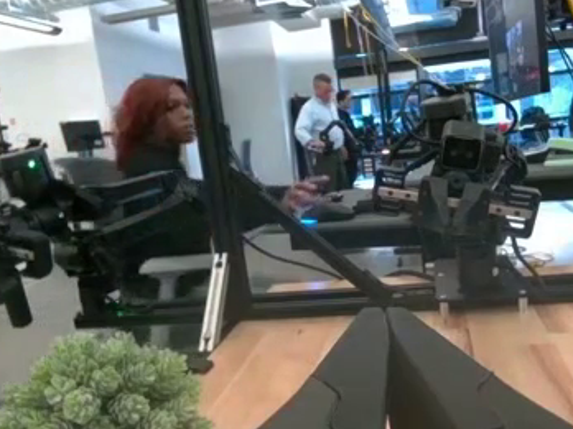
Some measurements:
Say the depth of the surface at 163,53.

Approximately 534.9 cm

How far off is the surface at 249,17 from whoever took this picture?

Approximately 497.9 cm

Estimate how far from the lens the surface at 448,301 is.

Approximately 71.8 cm

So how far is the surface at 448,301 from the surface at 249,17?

Approximately 470.2 cm

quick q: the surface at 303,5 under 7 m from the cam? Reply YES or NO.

YES

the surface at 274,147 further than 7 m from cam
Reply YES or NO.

NO

